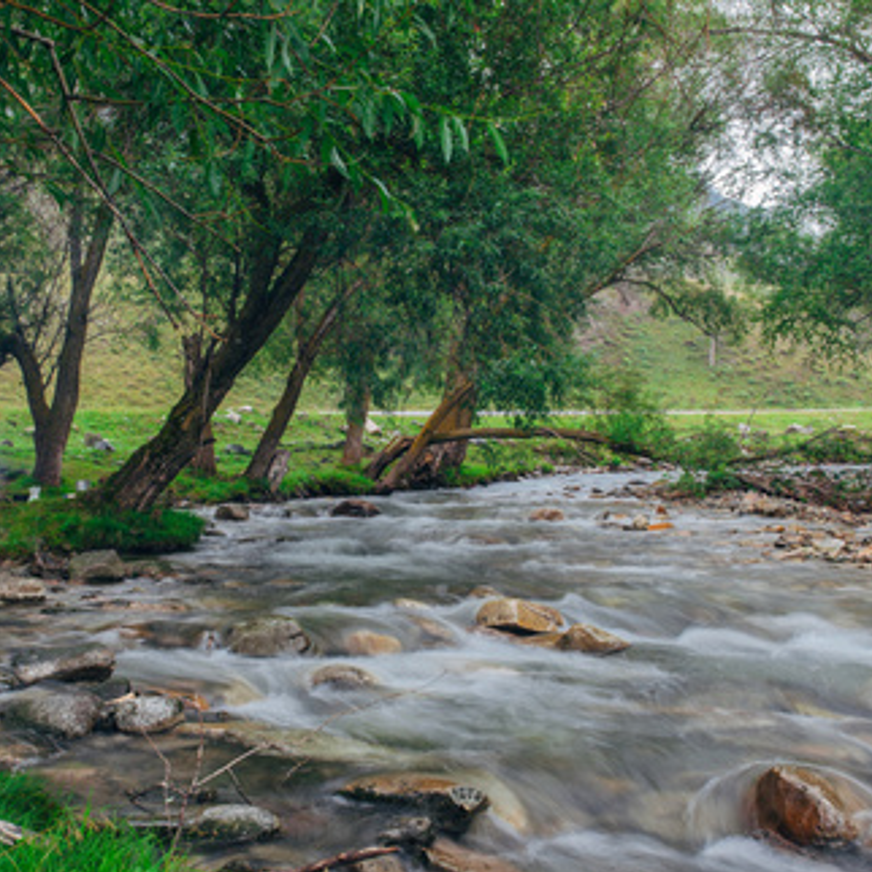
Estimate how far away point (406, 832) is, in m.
4.543
